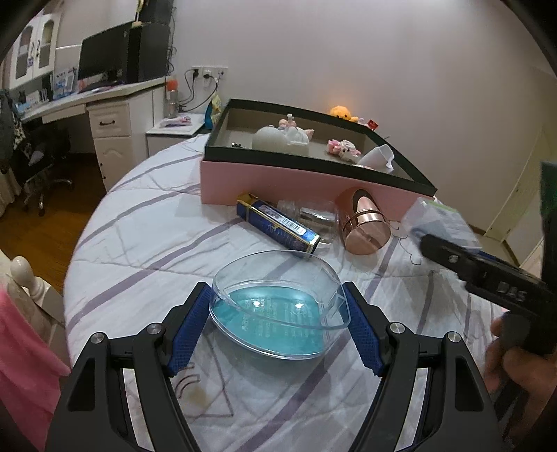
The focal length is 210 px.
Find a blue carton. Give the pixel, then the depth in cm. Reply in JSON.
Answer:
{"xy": [279, 223], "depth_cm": 17.4}

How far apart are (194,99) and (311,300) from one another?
4.926ft

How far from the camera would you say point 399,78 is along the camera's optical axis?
1.005 m

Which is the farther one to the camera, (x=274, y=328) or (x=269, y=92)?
(x=269, y=92)

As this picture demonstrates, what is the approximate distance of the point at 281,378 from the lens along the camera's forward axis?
0.327 ft

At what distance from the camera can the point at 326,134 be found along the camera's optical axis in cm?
38.2

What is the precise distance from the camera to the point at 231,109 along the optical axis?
13.17 inches

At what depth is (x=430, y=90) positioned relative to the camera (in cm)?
100.8

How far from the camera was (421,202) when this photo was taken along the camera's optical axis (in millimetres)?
151

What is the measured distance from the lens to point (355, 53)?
37.13 inches

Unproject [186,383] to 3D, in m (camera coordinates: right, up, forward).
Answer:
(-0.047, -0.083, 0.086)

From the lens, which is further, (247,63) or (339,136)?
(247,63)

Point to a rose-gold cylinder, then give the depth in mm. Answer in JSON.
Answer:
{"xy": [364, 223], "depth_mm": 172}

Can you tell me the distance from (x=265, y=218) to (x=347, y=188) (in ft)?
0.295

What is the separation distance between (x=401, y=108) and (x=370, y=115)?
262mm

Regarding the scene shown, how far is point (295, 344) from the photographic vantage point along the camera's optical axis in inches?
3.70

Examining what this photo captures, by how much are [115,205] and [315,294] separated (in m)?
0.198

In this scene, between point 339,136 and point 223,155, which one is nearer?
point 223,155

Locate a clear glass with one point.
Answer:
(313, 216)

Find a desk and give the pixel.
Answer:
[87,97]

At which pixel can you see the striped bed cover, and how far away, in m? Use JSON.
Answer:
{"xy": [139, 243], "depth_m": 0.146}

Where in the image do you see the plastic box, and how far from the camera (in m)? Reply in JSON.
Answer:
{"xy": [439, 223], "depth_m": 0.138}

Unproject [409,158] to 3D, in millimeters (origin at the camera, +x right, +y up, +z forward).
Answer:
(1110, 576, 1418)
